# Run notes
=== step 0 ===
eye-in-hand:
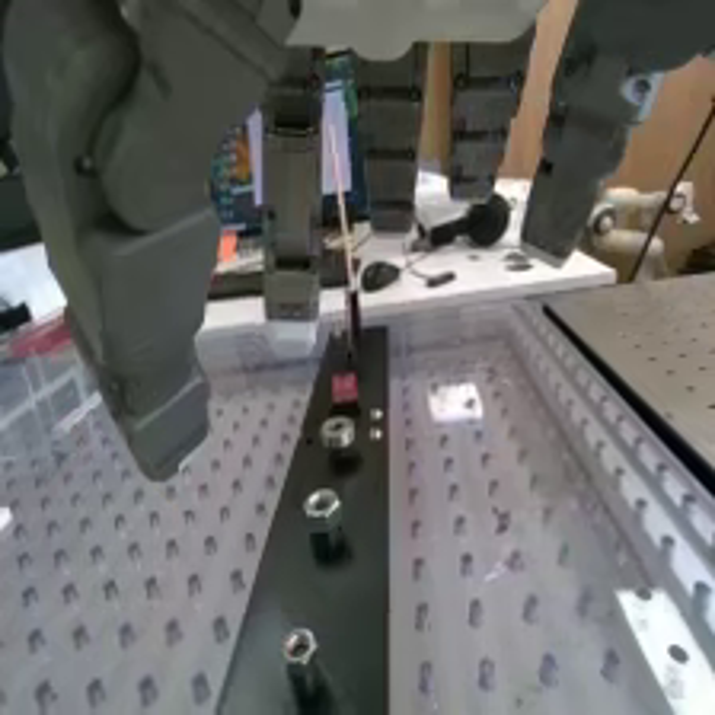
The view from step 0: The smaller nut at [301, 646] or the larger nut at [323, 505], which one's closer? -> the smaller nut
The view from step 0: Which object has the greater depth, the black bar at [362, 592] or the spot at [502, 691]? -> the black bar at [362, 592]
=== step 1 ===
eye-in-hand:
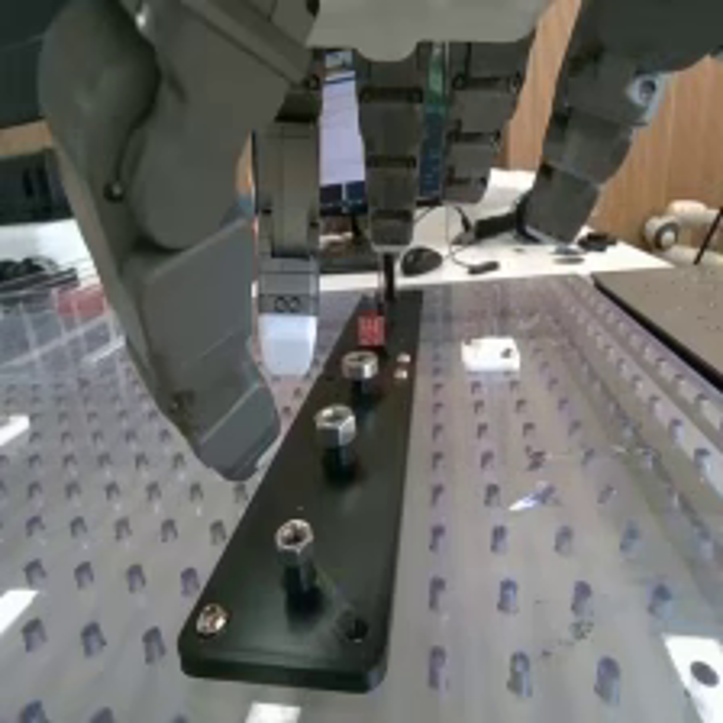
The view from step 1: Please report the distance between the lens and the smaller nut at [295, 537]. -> approximately 6.3 inches
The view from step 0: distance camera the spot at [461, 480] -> approximately 10.9 inches
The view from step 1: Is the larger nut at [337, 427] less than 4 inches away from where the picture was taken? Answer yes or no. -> no
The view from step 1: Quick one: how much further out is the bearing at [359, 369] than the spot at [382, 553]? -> approximately 4.3 inches
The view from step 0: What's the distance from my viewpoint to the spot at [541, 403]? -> approximately 13.3 inches
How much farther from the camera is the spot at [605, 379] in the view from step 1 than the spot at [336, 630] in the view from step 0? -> 3.4 inches
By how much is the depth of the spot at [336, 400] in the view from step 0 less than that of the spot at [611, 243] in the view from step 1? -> 23.1 inches
